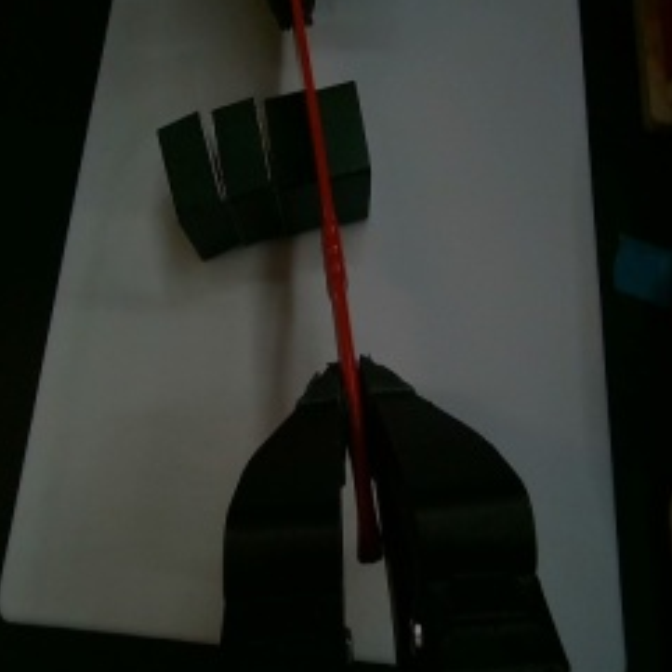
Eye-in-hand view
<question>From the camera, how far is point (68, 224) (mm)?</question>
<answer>222 millimeters or so.</answer>
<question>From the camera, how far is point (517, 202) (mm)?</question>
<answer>223 millimeters or so.</answer>
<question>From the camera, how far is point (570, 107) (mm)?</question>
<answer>237 millimeters or so.</answer>
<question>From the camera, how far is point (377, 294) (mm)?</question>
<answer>211 millimeters or so.</answer>
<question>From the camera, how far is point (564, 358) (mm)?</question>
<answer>203 millimeters or so.</answer>
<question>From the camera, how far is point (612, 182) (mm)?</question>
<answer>226 millimeters or so.</answer>
